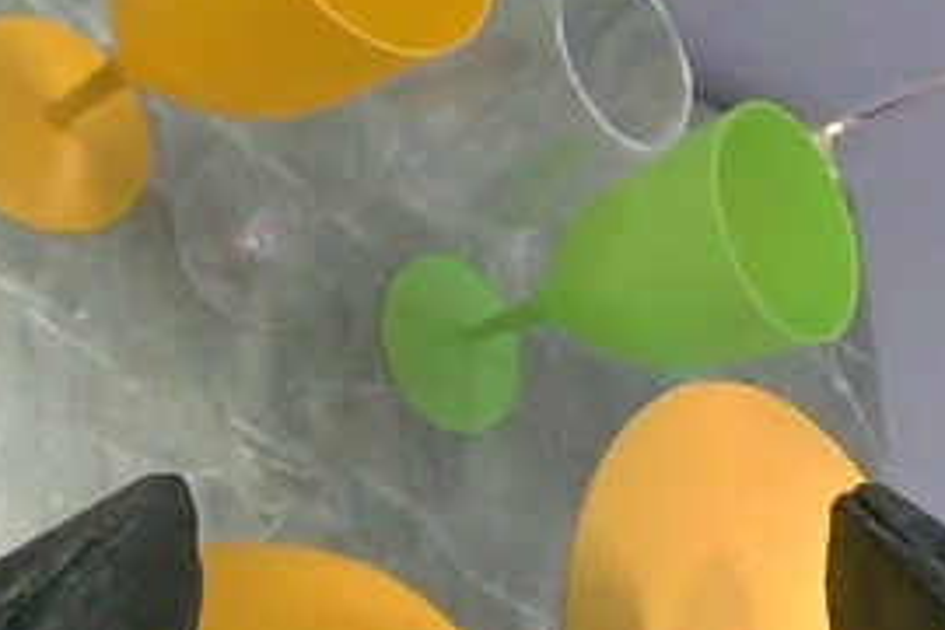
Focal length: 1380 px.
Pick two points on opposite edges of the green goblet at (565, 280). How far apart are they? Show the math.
Real size ≈ 18.4 cm
Edges: (382, 327), (850, 207)
Apparent size = √((850 − 382)² + (327 − 207)²) = 483 px
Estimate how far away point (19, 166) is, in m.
0.434
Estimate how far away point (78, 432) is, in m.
0.429
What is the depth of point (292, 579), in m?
0.220
